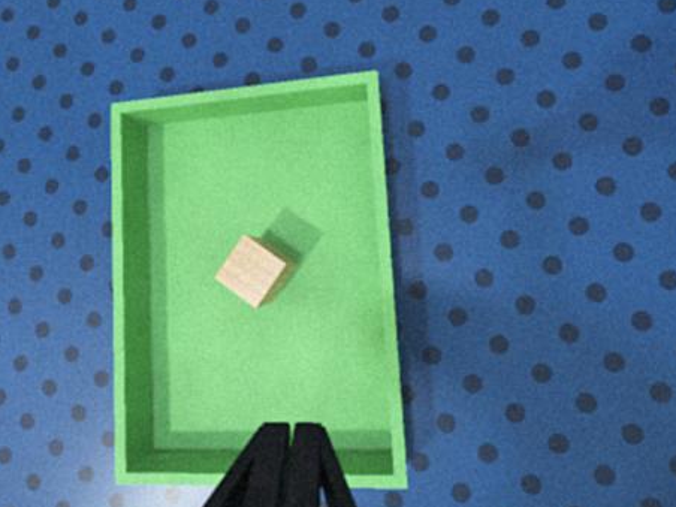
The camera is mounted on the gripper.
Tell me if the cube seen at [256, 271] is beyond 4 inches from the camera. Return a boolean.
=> True
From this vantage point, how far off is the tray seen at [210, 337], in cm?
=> 26.3 centimeters.
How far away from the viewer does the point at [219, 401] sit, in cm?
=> 26.1 centimeters.
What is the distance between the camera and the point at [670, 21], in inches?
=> 9.2 inches.
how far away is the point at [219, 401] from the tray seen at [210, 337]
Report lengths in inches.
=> 1.5 inches.
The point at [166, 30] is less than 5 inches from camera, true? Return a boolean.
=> False
